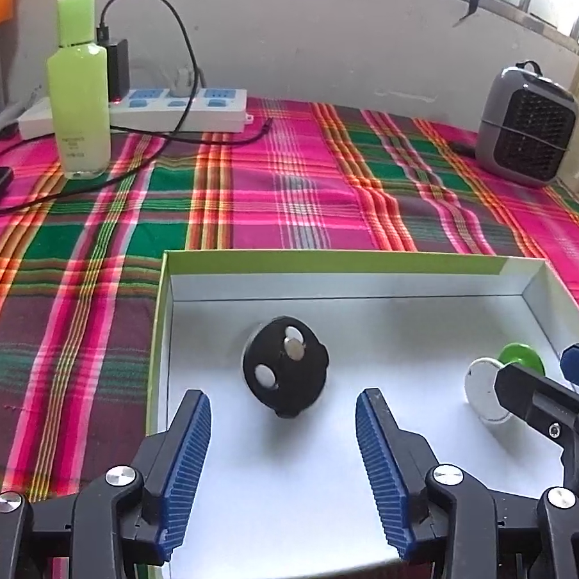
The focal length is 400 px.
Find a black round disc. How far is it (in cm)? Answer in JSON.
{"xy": [286, 367], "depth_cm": 16.4}
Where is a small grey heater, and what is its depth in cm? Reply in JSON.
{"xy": [526, 123], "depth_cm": 34.1}
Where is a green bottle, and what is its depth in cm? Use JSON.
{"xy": [78, 114], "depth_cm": 24.9}
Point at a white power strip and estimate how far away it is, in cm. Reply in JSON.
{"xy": [175, 107], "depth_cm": 34.8}
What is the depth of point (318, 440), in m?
0.16
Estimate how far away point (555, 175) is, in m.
0.37
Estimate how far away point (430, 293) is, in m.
0.23
